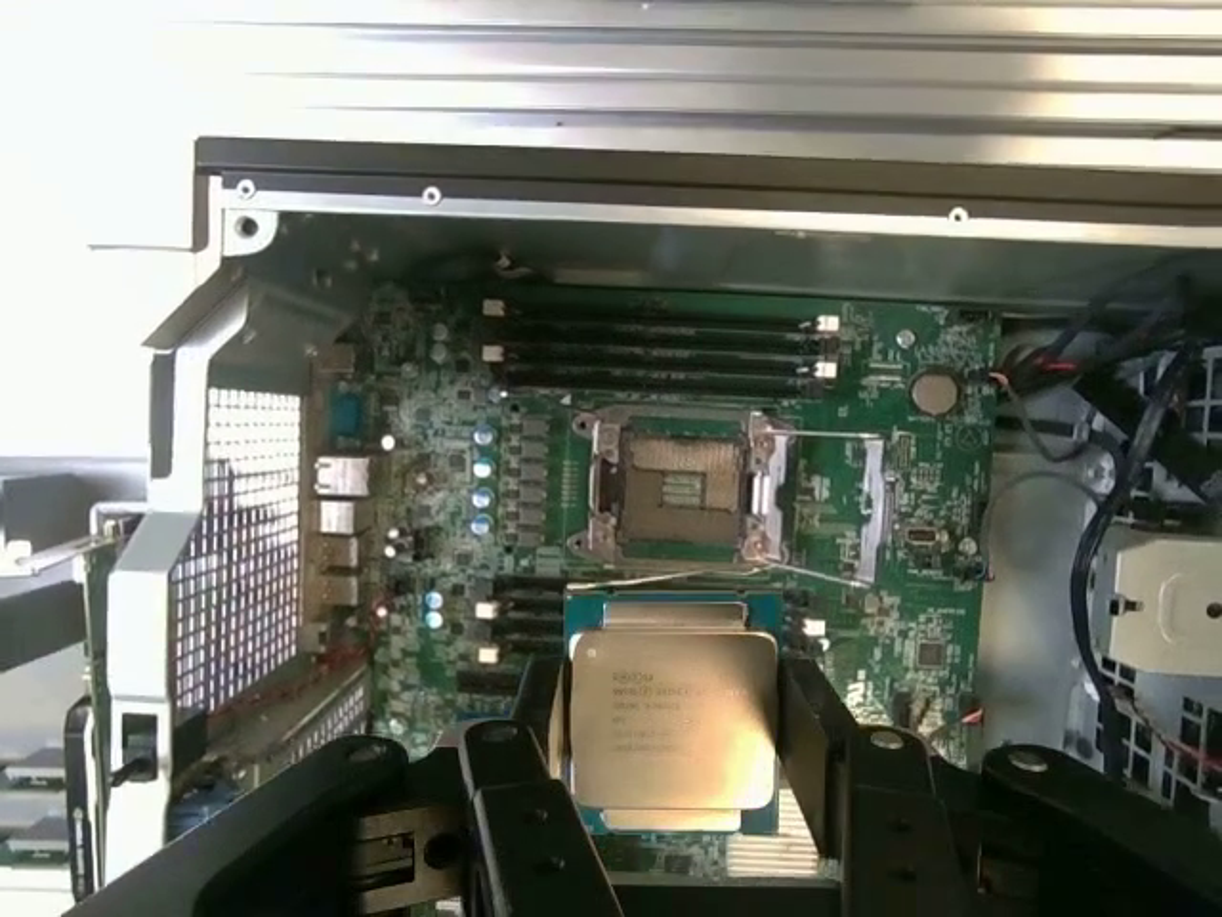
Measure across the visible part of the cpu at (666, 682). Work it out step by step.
Physical size ≈ 4.4 cm
Edge pixels: (663, 831), (669, 592)
Size in pixels = sqrt((669 - 663)^2 + (831 - 592)^2) = 239 px
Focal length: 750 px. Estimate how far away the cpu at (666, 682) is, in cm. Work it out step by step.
Distance from the camera = focal length * physical size / size in pixels = 750 * 4.4 / 239 = 13.8 cm
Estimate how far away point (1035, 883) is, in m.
0.093
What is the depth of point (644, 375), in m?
0.348
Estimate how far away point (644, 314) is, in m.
0.346
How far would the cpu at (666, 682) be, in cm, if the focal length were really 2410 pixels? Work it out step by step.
Distance from the camera = focal length * physical size / size in pixels = 2410 * 4.4 / 239 = 44.4 cm
